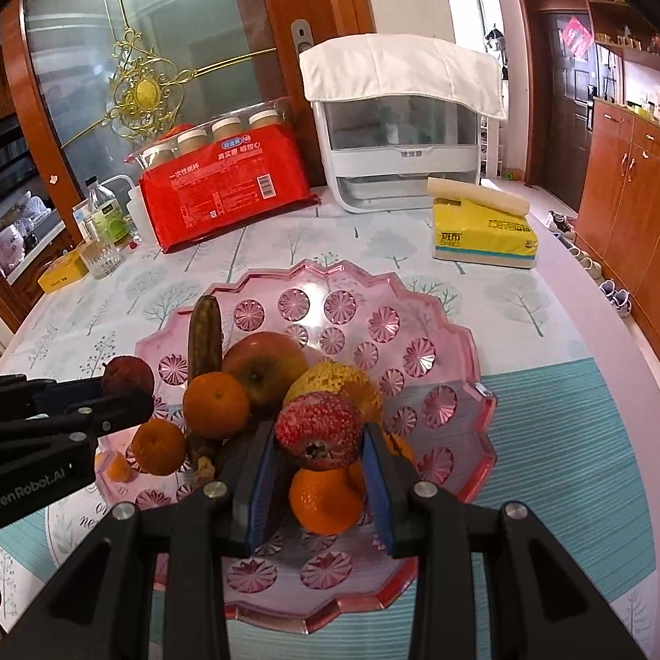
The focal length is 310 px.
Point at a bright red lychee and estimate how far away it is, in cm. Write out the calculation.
Pixel: (318, 429)
Edge pixels: (275, 426), (362, 435)
Span in pixels = sqrt((362 - 275)^2 + (435 - 426)^2) = 87 px
True span ≈ 3.1 cm
Distance from the camera = focal length * true span / span in pixels = 310 * 3.1 / 87 = 11.0 cm
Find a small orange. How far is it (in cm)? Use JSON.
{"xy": [117, 467], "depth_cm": 17.5}
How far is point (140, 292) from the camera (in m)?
0.443
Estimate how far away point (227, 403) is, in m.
0.186
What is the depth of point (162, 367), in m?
0.247
